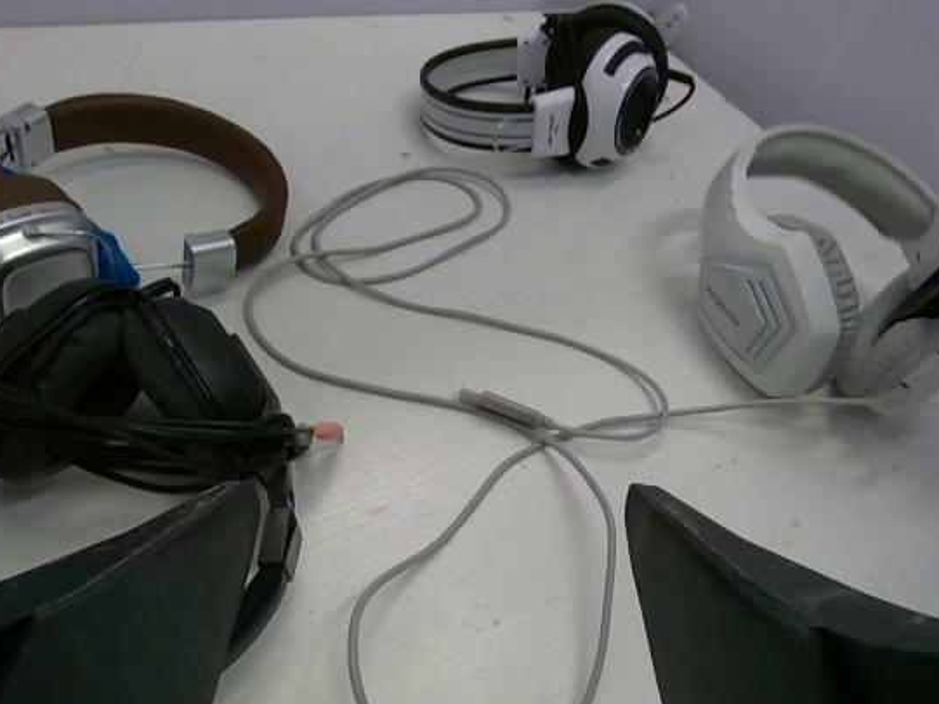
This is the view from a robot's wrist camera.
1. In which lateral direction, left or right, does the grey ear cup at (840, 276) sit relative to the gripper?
Right, judging by the image.
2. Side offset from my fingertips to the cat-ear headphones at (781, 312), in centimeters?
Best guess: 19.4 centimeters right.
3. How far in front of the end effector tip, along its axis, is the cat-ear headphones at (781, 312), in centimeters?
Approx. 22.7 centimeters.
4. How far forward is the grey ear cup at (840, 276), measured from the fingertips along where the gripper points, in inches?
9.4 inches in the pointing direction.
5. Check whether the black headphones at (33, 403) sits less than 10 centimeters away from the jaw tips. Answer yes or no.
no
